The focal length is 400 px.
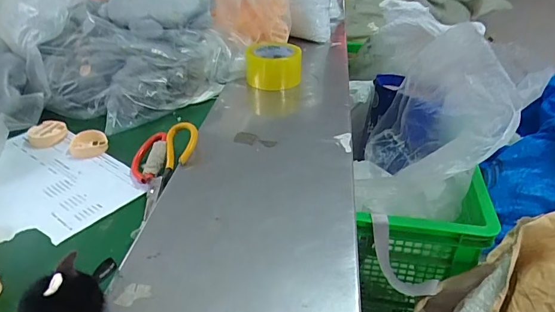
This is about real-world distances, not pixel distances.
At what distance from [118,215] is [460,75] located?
74.3 cm

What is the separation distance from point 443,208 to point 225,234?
1.757ft

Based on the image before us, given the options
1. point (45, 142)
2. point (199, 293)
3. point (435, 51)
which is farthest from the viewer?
point (435, 51)

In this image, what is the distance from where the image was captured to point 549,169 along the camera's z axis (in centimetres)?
124.5

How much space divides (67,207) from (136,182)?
89 millimetres

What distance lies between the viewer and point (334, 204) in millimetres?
488

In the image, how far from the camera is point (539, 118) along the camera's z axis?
161.5cm

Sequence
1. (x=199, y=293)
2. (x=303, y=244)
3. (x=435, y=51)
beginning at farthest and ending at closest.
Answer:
(x=435, y=51) → (x=303, y=244) → (x=199, y=293)

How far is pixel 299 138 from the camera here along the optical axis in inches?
23.91

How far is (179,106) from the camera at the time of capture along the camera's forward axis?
742 mm

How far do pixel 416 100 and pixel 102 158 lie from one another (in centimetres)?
69.0

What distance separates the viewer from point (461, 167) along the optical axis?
66.3cm

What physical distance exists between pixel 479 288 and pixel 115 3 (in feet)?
2.749

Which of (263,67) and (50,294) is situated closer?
(50,294)

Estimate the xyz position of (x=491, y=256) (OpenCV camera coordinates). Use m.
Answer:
(0.404, 0.190, 0.751)

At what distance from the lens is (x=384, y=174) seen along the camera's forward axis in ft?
2.765

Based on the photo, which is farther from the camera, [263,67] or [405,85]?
[405,85]

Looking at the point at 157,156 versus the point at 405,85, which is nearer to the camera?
the point at 157,156

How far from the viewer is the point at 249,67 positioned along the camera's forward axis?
2.440 feet

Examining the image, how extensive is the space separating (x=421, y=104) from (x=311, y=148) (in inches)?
18.26

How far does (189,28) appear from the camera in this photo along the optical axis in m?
0.737

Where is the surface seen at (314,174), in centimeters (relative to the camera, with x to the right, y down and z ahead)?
(4.9, 2.5, 53.7)

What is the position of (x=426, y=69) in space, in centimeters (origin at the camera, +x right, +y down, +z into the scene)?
(34.9, -20.3, 92.8)
